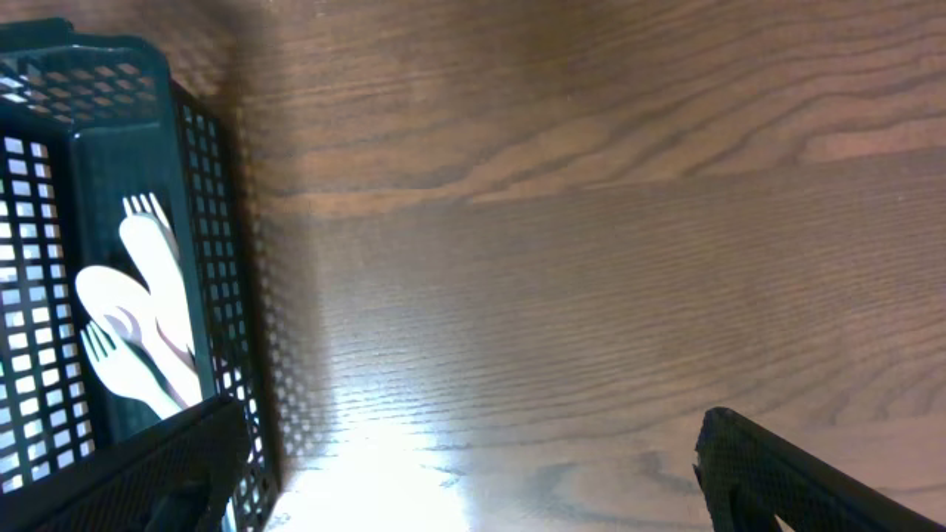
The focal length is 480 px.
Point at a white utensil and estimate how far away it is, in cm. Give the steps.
Location: (123, 371)
Edges: (111, 389), (141, 361)
Span in pixels = sqrt((141 - 111)**2 + (389 - 361)**2) = 41 px
Real span ~ 2.5 cm
Depth = focal length * real span / span in pixels = 480 * 2.5 / 41 = 29.3 cm
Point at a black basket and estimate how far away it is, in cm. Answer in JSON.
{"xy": [110, 138], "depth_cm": 30.5}
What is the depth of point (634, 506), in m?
0.322
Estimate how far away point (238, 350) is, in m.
0.281
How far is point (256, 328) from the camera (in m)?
0.315
